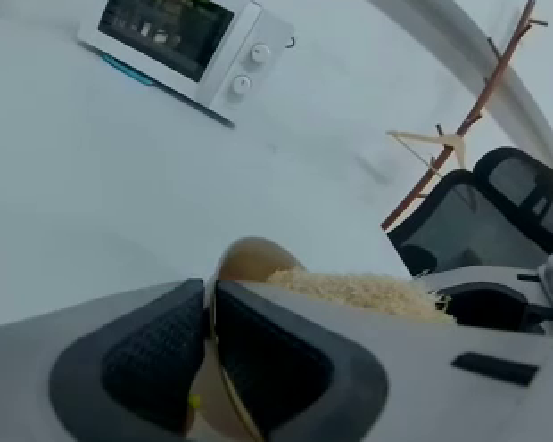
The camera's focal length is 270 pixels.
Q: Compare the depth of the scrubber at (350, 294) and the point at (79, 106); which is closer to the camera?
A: the scrubber at (350, 294)
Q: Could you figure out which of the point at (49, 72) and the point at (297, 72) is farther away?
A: the point at (297, 72)
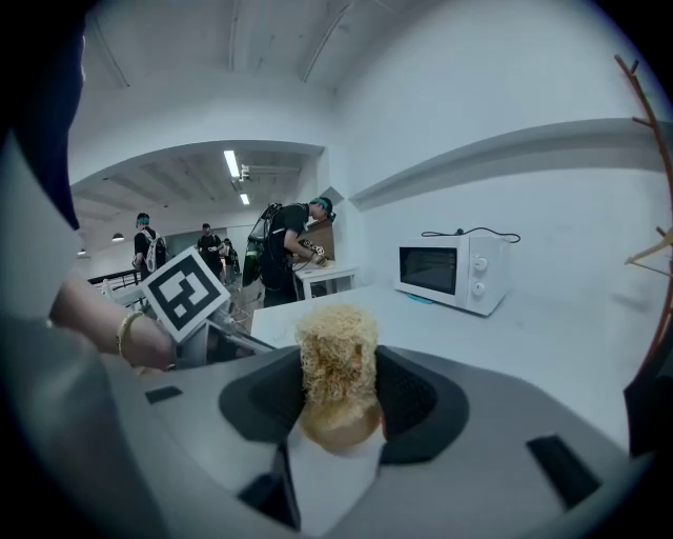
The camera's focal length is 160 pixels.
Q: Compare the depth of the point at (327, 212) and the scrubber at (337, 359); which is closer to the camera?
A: the scrubber at (337, 359)
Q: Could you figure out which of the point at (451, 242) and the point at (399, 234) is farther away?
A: the point at (399, 234)
